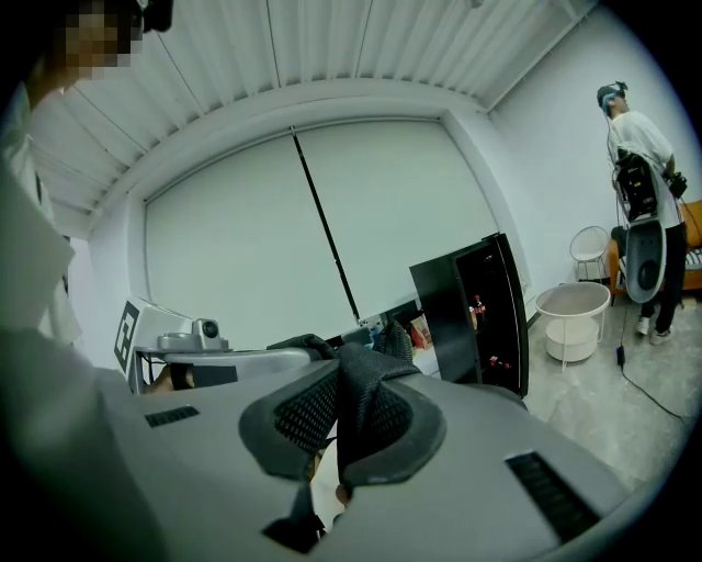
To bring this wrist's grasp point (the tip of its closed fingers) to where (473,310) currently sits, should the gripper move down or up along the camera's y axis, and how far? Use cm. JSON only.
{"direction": "down", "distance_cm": 12.8}

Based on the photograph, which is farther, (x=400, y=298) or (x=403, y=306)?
(x=403, y=306)

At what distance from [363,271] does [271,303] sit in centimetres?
69.8

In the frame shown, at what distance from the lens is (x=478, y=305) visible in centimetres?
78.9

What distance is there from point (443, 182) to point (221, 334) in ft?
7.684

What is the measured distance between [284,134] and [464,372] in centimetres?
224.9

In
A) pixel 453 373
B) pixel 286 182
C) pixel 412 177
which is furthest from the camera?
pixel 412 177

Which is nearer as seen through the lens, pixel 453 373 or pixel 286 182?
pixel 453 373

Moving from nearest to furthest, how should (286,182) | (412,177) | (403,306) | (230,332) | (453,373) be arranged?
(453,373) → (230,332) → (286,182) → (412,177) → (403,306)

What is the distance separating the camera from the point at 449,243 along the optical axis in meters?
1.313

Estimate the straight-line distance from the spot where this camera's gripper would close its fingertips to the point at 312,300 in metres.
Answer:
1.075

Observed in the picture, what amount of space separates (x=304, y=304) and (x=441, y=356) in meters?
0.960

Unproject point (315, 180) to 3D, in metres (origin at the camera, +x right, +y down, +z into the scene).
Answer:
(-0.279, -0.778, 1.208)

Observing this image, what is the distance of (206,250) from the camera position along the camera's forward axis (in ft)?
3.484

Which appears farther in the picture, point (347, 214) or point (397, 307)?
point (397, 307)

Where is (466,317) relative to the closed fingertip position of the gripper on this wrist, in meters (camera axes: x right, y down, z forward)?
(0.524, 0.126, 0.533)

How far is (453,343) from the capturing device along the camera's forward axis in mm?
759

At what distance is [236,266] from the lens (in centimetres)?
108.8

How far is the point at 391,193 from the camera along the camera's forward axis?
1277 mm

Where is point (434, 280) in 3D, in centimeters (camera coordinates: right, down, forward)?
(42.6, 1.5, 78.1)

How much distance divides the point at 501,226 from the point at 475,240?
1.528 ft

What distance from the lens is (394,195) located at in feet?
4.196

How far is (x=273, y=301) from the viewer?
1.107 meters

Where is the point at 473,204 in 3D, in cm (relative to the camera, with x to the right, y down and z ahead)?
(126.7, -75.0, 140.1)

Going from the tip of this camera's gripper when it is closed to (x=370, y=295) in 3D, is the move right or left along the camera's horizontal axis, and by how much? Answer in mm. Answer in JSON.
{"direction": "right", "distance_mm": 152}

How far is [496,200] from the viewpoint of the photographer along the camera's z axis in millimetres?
1333

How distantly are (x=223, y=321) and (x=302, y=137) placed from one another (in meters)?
1.697
